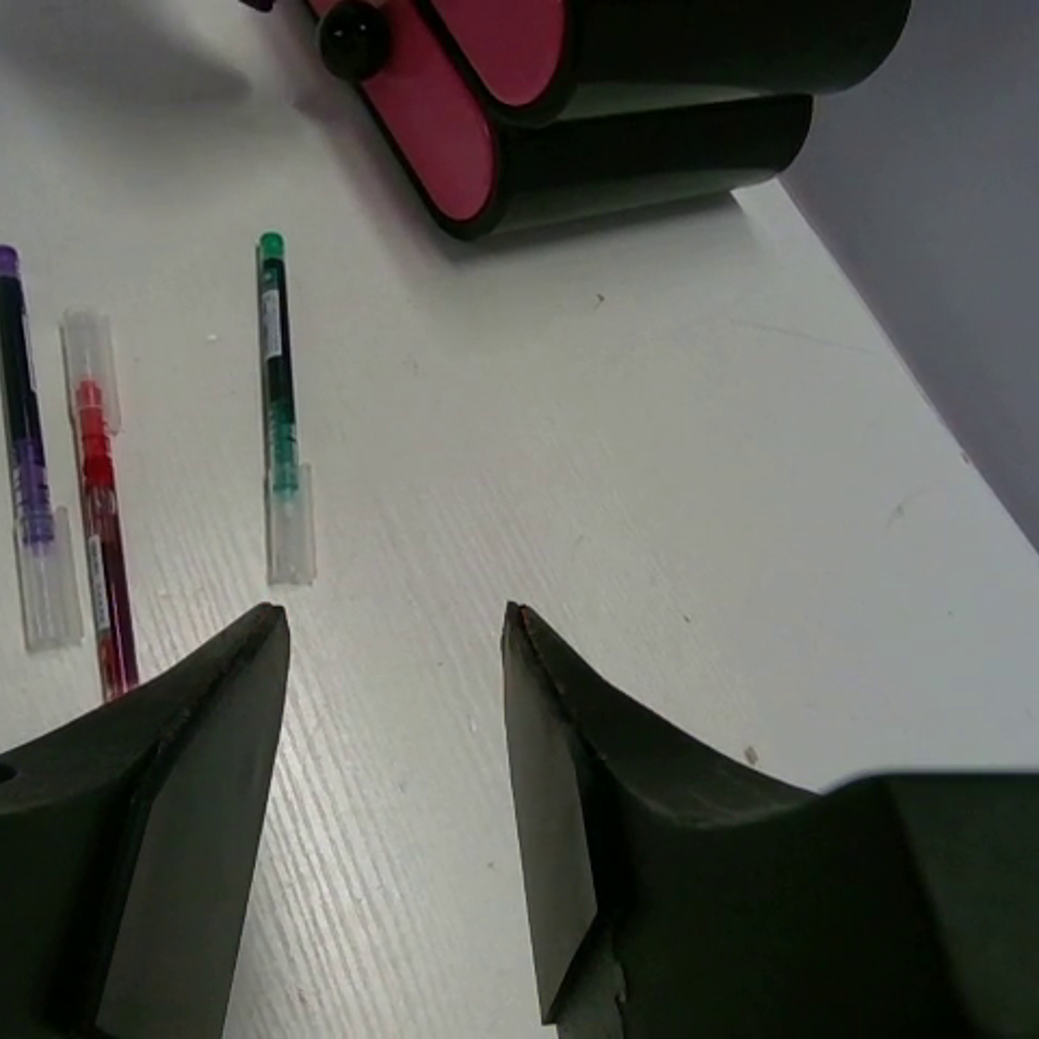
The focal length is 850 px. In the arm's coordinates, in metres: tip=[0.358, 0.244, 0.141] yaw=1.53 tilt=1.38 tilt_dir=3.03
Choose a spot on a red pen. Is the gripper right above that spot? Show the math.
Red pen: pixel (89, 366)
Going straight down, the gripper lands at: (262, 769)
Offset right in the image ≈ -0.072 m
Offset up in the image ≈ 0.126 m
Image right, in the arm's axes = (cos(yaw), sin(yaw)) = (cos(1.53), sin(1.53)) = (0.041, 0.999)
Image up, in the arm's axes = (-sin(yaw), cos(yaw)) = (-0.999, 0.041)
Move = offset right · image right + offset up · image up = -0.072 · (0.041, 0.999) + 0.126 · (-0.999, 0.041) = (-0.129, -0.067) m
Goal = tip + move = (0.358, 0.244) + (-0.129, -0.067) = (0.229, 0.177) m
Distance to move = √((-0.129)² + (-0.067)²) = 0.145 m
Lined up (within 0.02 m)? 0.145 ≥ 0.02, so no
